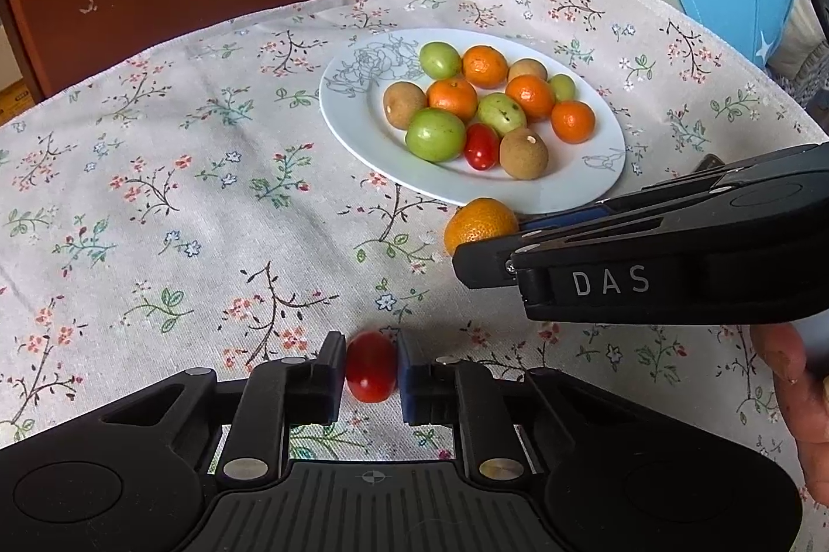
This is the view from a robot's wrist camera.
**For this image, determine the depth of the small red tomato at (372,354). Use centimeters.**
Looks like 14.4 centimeters.

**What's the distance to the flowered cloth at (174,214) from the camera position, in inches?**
About 8.4 inches.

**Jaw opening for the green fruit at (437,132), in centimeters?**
Something like 3.1 centimeters.

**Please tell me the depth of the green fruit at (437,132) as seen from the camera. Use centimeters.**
It's roughly 22.4 centimeters from the lens.

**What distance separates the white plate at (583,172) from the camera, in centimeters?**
23.4 centimeters or so.

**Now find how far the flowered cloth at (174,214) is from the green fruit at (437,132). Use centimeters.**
approx 14.6 centimeters

